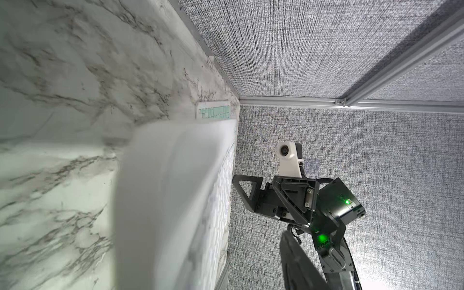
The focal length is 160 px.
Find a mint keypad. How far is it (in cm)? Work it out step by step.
Location: (215, 111)
Endpoints: (214, 101), (215, 119)
Apparent size = sqrt((215 - 214)^2 + (119 - 101)^2) = 18 px
Real size: about 4.8 cm
Distance from the camera = focal length * real size / apparent size = 160 * 4.8 / 18 = 42.7 cm
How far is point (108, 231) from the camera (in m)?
0.184
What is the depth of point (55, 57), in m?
0.128
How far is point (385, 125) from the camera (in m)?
0.683
